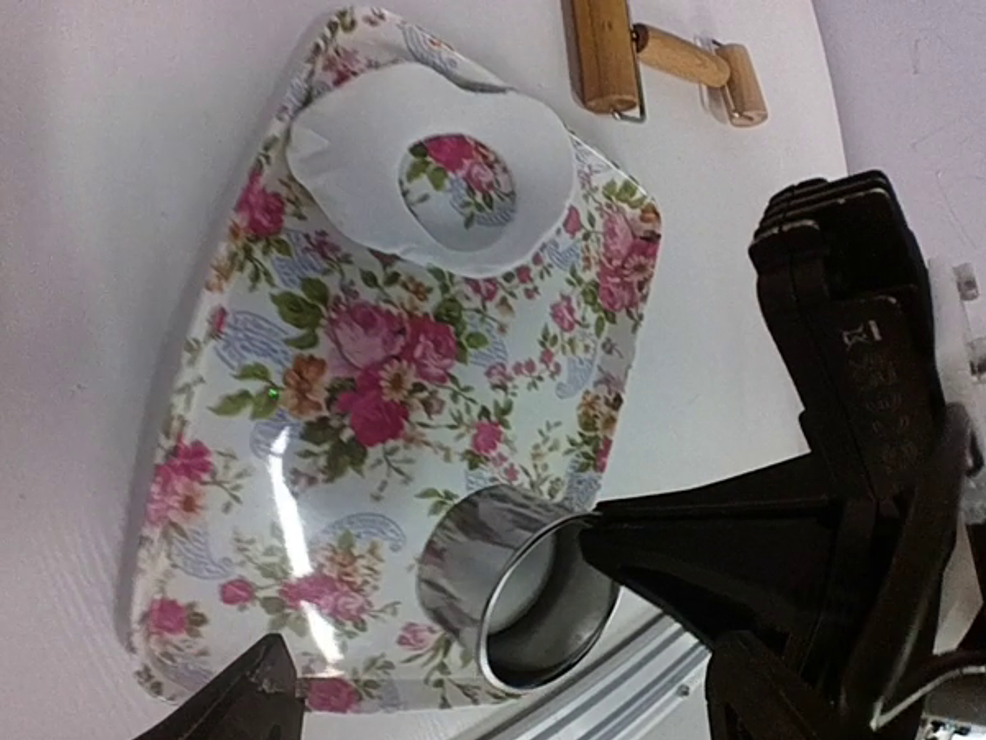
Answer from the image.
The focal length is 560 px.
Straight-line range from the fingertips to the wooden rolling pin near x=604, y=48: 12 in.
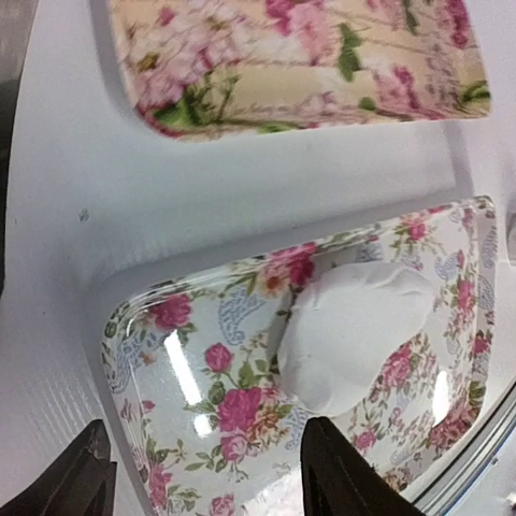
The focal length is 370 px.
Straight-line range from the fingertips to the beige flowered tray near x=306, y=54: 7 in.
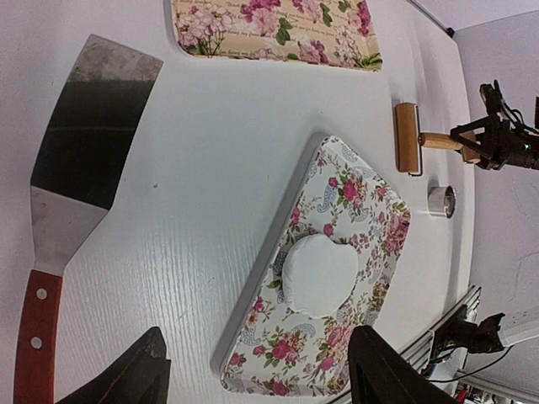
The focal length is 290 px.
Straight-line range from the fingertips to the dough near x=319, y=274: 9 in.
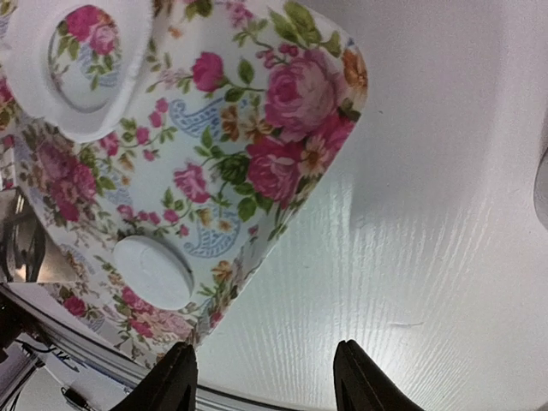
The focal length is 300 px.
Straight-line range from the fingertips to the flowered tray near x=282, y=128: 3 in.
